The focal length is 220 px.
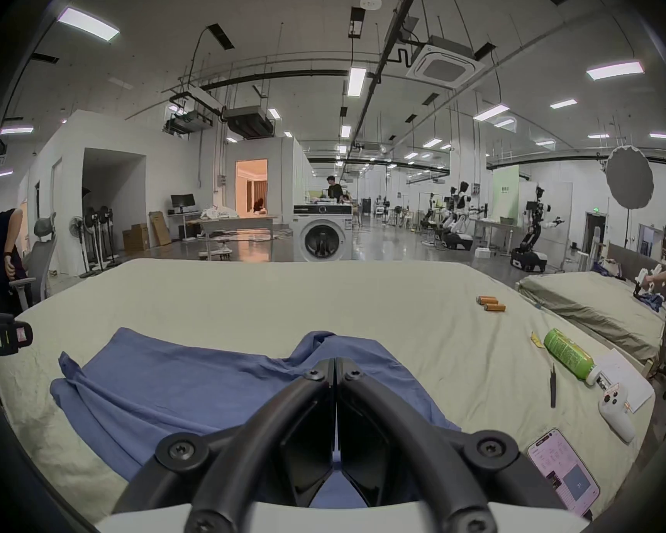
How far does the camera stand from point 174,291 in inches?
25.65

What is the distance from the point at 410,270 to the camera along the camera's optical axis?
93.4 centimetres

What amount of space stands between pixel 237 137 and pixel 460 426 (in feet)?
27.476

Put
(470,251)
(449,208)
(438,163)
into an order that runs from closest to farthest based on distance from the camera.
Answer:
(470,251) < (449,208) < (438,163)

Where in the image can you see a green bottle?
(568, 352)

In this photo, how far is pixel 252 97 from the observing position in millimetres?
6261

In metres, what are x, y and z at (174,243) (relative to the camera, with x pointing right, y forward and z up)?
(-4.245, 4.875, 0.602)

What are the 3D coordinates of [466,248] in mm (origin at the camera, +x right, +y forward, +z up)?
(2990, 4337, 393)

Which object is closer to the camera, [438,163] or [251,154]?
[251,154]

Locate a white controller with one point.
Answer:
[615, 413]

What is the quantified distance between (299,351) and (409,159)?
28.785 feet

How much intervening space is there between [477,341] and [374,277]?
486 millimetres

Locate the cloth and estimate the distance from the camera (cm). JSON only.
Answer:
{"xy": [209, 380], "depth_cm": 30.6}

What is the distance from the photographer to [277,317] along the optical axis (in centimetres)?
54.2

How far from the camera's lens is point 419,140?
285.79 inches

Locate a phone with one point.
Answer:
(563, 472)

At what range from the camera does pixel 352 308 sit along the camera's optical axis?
0.595 meters

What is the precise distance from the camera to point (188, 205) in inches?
205.51

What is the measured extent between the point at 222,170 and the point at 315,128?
4038mm

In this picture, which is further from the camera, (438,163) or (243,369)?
(438,163)

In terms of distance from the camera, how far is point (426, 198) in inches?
289.71
